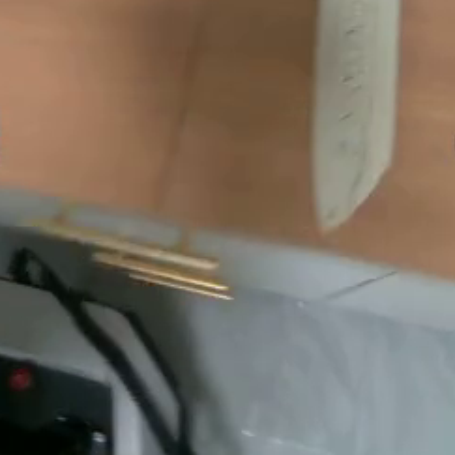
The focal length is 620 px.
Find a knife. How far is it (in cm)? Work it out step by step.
Position in the image: (364, 87)
Endpoints: (317, 13), (399, 21)
Size in pixels = √((399 - 317)² + (21 - 13)²) = 82 px
Actual size ≈ 4.7 cm
Distance = focal length × actual size / size in pixels = 620 × 4.7 / 82 = 35.5 cm
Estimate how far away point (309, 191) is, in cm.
33.6
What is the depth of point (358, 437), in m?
0.99
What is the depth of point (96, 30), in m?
0.37
